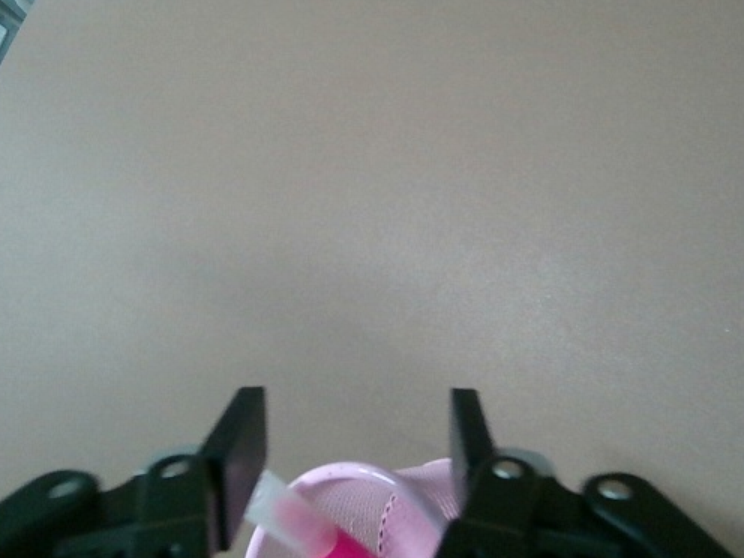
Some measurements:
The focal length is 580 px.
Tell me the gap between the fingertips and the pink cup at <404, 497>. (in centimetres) Approx. 5.0 centimetres
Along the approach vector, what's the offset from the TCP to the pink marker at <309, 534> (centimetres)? Approx. 2.5 centimetres
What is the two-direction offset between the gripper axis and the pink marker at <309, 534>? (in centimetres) 1.7 centimetres to the left; 4.4 centimetres down
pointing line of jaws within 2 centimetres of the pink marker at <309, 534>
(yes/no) No
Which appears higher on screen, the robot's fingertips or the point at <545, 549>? The robot's fingertips
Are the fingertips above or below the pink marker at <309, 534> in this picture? Above
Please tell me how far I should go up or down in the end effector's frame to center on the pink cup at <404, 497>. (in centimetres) 3.5 centimetres down
